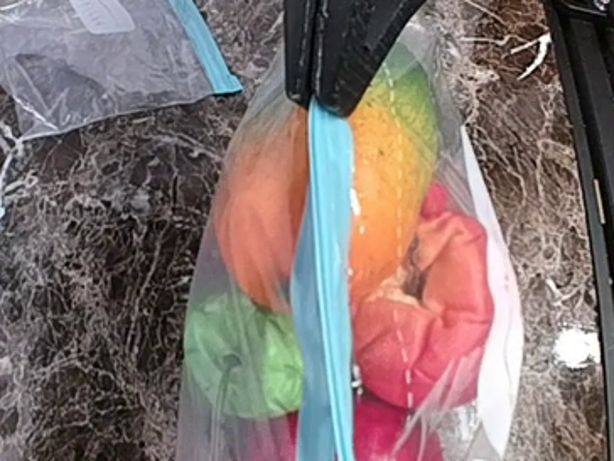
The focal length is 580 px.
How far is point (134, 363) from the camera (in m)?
0.254
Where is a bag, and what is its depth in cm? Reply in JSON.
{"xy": [85, 22], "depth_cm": 30.9}
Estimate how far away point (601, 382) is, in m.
0.272
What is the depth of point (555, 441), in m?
0.258
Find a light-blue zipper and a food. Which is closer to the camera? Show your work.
Light-blue zipper: pixel (223, 81), depth ≈ 31.9 cm
Food: pixel (422, 326), depth ≈ 15.5 cm
Compare the depths: 15.5 < 31.9
Closer to the camera: food
